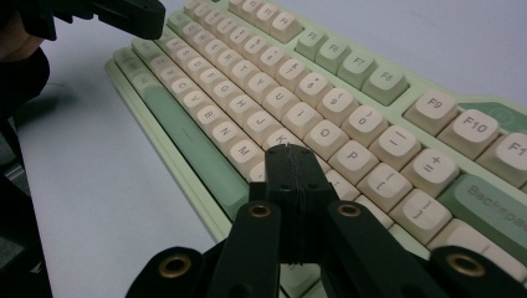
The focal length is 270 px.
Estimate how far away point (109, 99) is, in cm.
24.3
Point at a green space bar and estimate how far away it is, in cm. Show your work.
Position in the image: (228, 186)
Endpoints: (185, 158), (208, 139)
Apparent span = √((208 - 185)² + (158 - 139)²) = 30 px
True span ≈ 1.7 cm
Depth = focal length · true span / apparent span = 270 · 1.7 / 30 = 15.3 cm
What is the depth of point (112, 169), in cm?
19.8
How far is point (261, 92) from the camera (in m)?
0.17
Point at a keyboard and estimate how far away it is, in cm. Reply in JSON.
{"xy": [249, 81], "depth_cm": 17.5}
